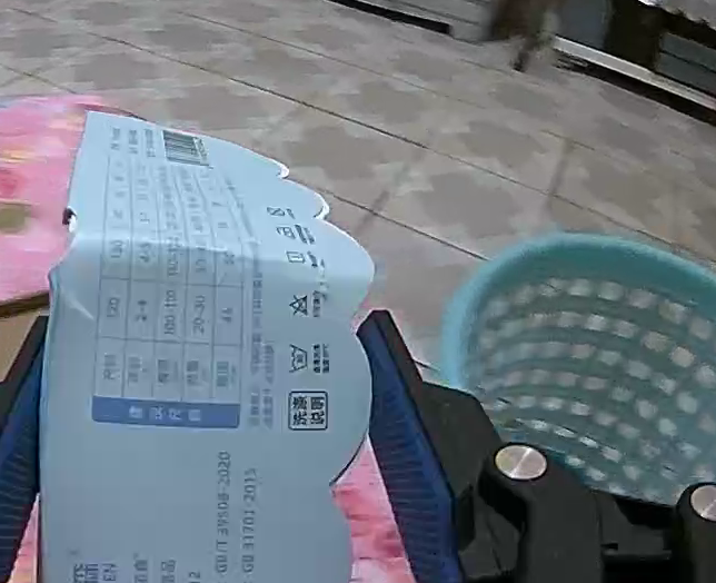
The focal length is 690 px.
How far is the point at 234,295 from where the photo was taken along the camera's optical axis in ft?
0.35

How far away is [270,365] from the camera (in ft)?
0.35

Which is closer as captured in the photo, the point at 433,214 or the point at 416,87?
the point at 433,214

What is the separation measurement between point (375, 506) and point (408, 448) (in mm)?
194

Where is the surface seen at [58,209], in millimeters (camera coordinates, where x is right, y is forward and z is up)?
(-171, 367, 44)

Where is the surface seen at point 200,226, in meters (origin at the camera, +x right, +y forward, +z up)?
(-0.026, 0.110, 0.010)

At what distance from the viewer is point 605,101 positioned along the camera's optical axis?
6.287 ft

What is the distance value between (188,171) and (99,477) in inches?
2.33

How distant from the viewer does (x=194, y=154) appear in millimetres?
131

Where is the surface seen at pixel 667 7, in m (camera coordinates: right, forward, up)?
(0.983, 1.817, 0.791)

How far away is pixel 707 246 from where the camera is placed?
141.2 centimetres

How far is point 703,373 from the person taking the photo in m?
0.41

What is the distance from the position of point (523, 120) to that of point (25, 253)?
1558 millimetres

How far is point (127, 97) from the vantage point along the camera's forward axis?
1.47 meters

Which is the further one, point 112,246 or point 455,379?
point 455,379

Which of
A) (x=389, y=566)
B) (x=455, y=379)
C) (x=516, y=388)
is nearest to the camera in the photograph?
(x=389, y=566)

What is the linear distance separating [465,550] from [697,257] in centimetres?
148.4

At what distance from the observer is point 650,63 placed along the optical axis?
1.94 meters

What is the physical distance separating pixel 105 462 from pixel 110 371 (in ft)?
0.05

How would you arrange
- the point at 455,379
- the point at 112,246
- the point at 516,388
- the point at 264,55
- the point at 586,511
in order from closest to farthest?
the point at 586,511
the point at 112,246
the point at 455,379
the point at 516,388
the point at 264,55

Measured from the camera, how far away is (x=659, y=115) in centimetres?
191.5

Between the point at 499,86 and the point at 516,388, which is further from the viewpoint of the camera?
the point at 499,86

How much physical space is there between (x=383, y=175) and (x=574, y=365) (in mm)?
993
